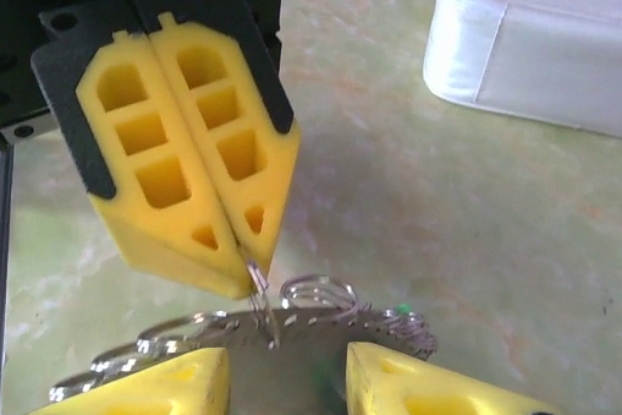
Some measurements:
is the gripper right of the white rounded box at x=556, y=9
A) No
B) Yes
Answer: A
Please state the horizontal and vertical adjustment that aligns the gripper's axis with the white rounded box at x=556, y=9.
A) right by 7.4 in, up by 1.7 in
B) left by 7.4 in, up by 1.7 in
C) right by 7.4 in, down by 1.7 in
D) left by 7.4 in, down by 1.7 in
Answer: A
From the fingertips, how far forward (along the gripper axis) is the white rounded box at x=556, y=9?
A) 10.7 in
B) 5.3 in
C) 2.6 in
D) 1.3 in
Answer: A
